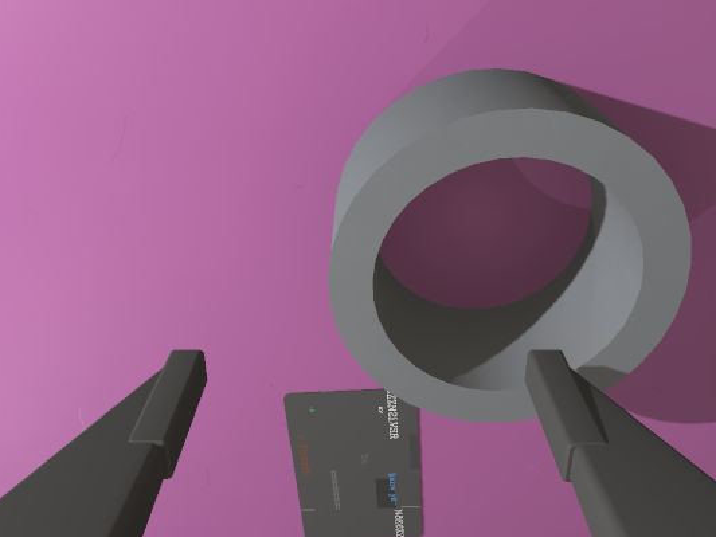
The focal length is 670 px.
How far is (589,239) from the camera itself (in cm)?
23.3

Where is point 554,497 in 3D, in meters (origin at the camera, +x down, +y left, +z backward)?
(0.100, -0.086, -0.297)

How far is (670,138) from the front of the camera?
0.723ft

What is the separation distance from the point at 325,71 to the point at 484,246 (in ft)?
0.272

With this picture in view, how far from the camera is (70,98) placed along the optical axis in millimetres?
215

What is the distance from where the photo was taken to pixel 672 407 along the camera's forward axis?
0.273 meters

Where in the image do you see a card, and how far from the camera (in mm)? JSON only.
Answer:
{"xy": [355, 465], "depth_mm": 289}

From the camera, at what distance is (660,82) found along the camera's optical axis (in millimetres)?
212

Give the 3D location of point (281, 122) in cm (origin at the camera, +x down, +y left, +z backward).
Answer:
(-4.8, 2.5, -21.9)

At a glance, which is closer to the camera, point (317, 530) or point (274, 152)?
point (274, 152)

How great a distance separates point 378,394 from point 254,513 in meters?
0.089

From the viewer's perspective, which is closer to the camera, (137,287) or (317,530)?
(137,287)

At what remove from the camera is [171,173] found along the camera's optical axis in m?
0.227

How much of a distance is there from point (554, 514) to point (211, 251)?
19.2 cm

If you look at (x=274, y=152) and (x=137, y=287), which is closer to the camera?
(x=274, y=152)

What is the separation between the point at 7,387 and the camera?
0.272 metres

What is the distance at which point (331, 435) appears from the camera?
0.281m
